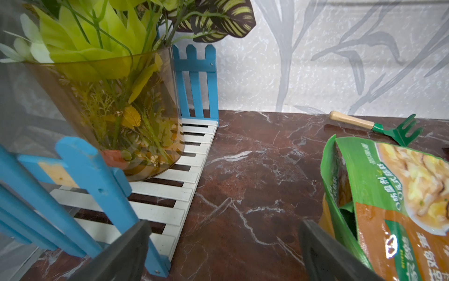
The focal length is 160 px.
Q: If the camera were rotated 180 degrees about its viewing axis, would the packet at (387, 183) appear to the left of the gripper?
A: Yes
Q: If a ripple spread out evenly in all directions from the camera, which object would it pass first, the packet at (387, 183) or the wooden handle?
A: The packet
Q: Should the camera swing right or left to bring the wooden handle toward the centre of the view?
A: Right
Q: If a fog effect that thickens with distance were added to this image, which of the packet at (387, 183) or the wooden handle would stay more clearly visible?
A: The packet
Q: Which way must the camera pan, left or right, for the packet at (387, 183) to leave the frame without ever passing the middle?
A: Left
